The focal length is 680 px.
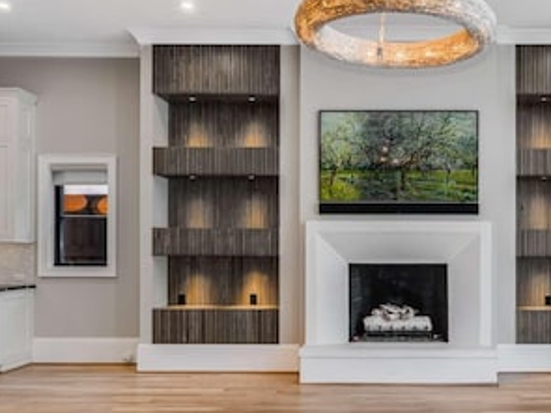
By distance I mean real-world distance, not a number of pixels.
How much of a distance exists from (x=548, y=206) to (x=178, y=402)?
397 cm

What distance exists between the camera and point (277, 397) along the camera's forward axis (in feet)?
17.6

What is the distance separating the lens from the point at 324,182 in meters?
6.42

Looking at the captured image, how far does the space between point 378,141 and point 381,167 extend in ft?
0.82

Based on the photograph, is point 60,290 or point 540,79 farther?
point 60,290

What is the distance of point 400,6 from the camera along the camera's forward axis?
364cm

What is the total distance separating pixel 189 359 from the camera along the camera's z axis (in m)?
6.65

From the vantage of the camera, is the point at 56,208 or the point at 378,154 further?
the point at 56,208

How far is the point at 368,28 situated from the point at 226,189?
2.14 meters

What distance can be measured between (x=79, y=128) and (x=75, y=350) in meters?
2.27

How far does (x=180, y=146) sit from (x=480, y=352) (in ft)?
11.7

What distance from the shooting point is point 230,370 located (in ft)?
21.5

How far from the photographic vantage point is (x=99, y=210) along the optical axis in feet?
24.3

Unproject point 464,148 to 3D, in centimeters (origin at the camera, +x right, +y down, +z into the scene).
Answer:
(177, -55, 620)

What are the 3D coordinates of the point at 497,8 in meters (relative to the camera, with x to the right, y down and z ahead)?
(1.93, -1.73, 5.77)

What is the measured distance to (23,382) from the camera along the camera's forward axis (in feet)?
20.7

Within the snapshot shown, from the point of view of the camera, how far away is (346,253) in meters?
6.31

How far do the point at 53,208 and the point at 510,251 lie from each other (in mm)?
4662

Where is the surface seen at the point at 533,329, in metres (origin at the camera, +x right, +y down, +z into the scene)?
(2.47, 1.18, 6.15)

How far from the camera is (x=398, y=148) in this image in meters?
6.30
